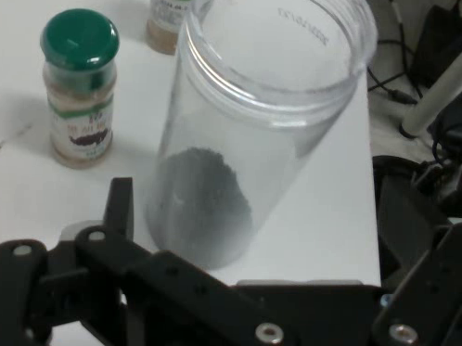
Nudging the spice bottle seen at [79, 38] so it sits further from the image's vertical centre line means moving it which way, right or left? left
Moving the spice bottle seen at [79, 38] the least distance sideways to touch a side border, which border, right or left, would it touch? left
